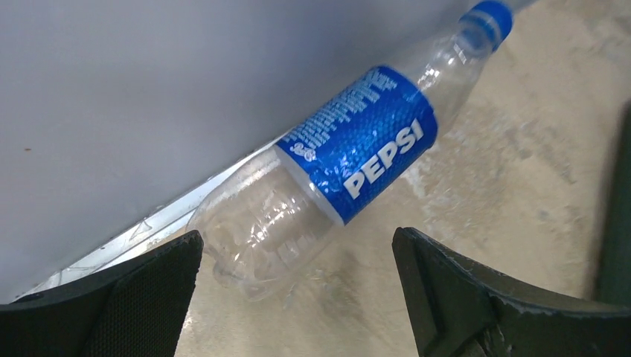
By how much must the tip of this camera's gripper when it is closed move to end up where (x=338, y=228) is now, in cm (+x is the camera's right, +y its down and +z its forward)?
(2.0, 0.8, 6.6)

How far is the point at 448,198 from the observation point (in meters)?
0.221

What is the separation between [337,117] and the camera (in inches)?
6.66

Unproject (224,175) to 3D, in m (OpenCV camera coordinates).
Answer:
(-0.073, -0.003, 0.245)

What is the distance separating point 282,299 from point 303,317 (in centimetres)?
1.8

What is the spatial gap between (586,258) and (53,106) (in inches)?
12.21

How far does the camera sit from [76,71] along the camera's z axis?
106 mm

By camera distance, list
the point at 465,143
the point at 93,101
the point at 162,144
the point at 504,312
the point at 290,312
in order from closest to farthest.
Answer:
the point at 504,312, the point at 93,101, the point at 162,144, the point at 290,312, the point at 465,143

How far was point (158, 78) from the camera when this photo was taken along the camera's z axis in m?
0.130

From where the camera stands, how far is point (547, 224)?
222 millimetres

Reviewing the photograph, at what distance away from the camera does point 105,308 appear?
0.075 m

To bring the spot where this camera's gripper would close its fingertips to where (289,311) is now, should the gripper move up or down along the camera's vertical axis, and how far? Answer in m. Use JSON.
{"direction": "down", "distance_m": 0.059}

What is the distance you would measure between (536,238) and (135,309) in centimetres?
24.1

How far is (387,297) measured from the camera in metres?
0.209

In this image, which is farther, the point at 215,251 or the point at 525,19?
the point at 525,19

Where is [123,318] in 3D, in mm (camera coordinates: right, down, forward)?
(-51, 36, 82)

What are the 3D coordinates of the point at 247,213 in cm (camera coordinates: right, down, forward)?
(-4.7, 2.2, 21.1)

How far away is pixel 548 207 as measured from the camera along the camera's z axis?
224 millimetres

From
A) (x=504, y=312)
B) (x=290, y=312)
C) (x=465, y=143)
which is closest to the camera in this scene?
(x=504, y=312)

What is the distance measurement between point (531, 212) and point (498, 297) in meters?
0.186

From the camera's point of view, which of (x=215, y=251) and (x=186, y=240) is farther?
(x=215, y=251)

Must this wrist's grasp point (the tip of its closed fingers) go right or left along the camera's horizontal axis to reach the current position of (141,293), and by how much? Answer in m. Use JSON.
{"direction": "left", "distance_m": 0.044}

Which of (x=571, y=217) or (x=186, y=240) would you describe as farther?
(x=571, y=217)

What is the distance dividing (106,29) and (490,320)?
13.4 centimetres

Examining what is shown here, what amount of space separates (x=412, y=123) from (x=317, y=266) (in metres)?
0.108

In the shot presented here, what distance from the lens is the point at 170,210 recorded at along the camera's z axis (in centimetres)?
24.5

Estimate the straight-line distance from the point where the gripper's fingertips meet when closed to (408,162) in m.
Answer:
0.074
